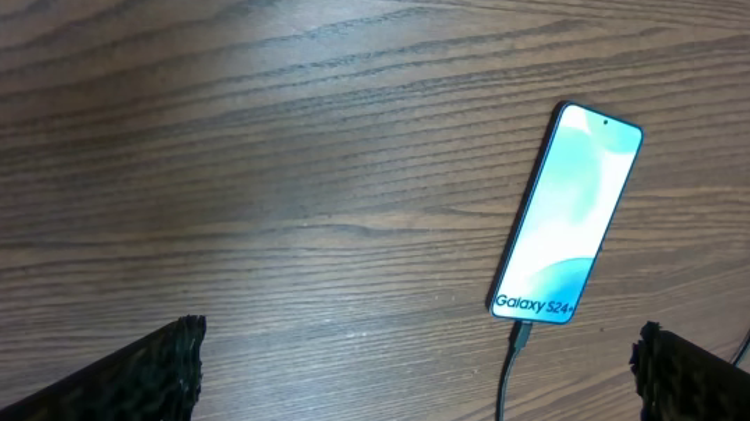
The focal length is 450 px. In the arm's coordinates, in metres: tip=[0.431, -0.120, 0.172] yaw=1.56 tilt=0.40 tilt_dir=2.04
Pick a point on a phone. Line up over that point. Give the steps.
Phone: pixel (591, 141)
Spot straight below the gripper: (315, 167)
Gap right in the image ≈ 0.183 m
Gap up in the image ≈ 0.007 m
Image right, in the arm's axes = (cos(yaw), sin(yaw)) = (cos(1.56), sin(1.56)) = (0.011, 1.000)
Image up, in the arm's axes = (-sin(yaw), cos(yaw)) = (-1.000, 0.011)
Move = gap right * image right + gap up * image up = 0.183 * (0.011, 1.000) + 0.007 * (-1.000, 0.011) = (-0.005, 0.183) m
Goal = tip + move = (0.431, -0.120) + (-0.005, 0.183) = (0.426, 0.063) m
Distance to move = sqrt((-0.005)^2 + 0.183^2) = 0.183 m
Already lined up (within 0.02 m)? 0.183 >= 0.02, so no
